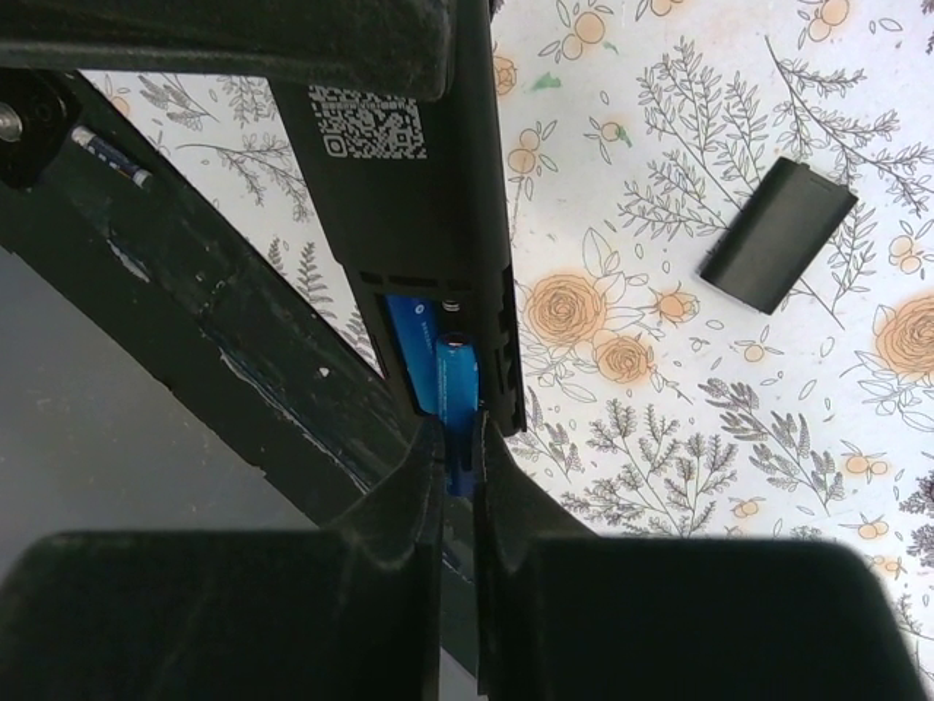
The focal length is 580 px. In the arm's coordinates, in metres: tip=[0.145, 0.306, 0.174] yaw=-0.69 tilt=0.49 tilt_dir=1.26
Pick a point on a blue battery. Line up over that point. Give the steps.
Blue battery: pixel (458, 376)
Where the gripper would land: (462, 430)
Error right in the picture ≈ 0.000 m
Error up in the picture ≈ 0.018 m
Picture right, in the arm's axes = (cos(yaw), sin(yaw)) = (cos(-0.69), sin(-0.69)) = (0.771, -0.637)
Picture up, in the arm's axes = (-sin(yaw), cos(yaw)) = (0.637, 0.771)
Move = error right · picture right + error up · picture up = 0.000 · (0.771, -0.637) + 0.018 · (0.637, 0.771) = (0.011, 0.014) m
Target = tip + move = (0.145, 0.306) + (0.011, 0.014) = (0.156, 0.320) m
Length of the move = √(0.011² + 0.014²) = 0.018 m
Already lined up (within 0.02 m)? 0.018 < 0.02, so yes
